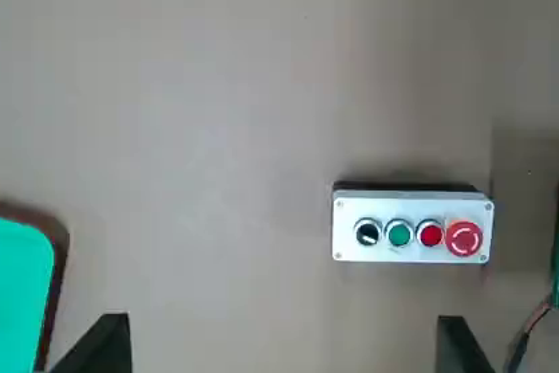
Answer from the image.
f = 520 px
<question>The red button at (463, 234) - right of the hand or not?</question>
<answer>Yep</answer>
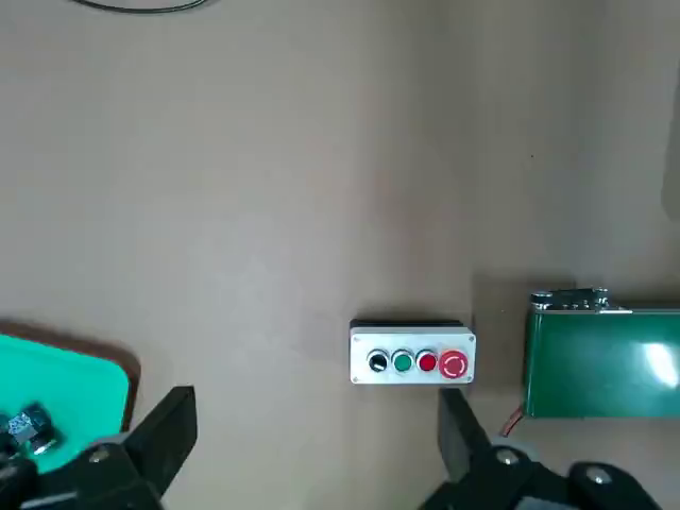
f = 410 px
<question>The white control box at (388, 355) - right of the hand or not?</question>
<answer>Yep</answer>
